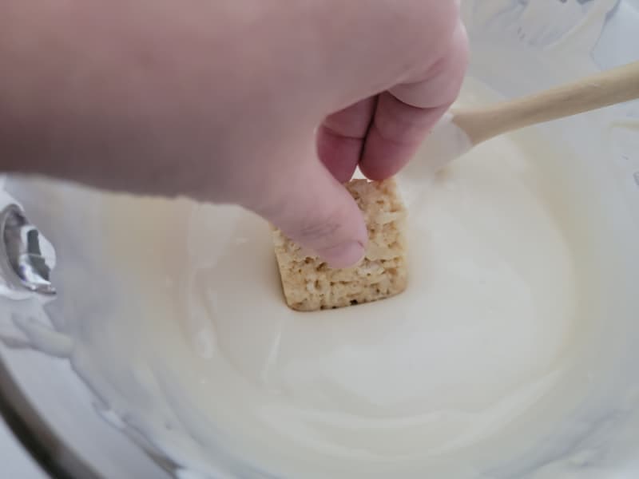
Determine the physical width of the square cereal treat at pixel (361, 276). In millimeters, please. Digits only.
42
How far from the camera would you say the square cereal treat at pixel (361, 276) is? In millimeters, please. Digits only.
317
